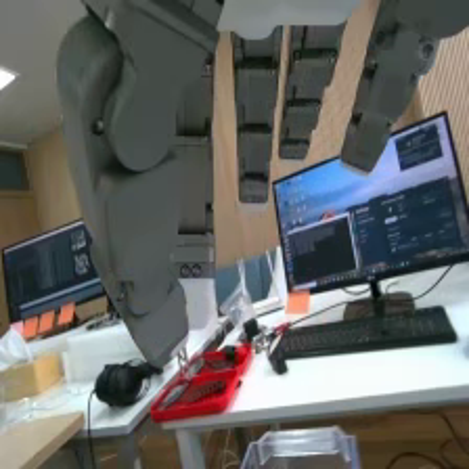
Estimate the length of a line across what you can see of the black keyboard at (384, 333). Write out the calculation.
Physical span ≈ 42.8 cm
Endpoints: (271, 353), (449, 322)
Span in pixels = sqrt((449 - 271)^2 + (353 - 322)^2) = 181 px
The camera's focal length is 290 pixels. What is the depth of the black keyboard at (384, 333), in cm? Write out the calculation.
Distance = focal length * physical span / span in pixels = 290 * 42.8 / 181 = 68.6 cm
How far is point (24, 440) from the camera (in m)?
0.75
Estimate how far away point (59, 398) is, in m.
1.04
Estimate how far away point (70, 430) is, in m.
0.74
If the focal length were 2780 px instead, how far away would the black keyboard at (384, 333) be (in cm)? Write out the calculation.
Distance = focal length * physical span / span in pixels = 2780 * 42.8 / 181 = 657.4 cm
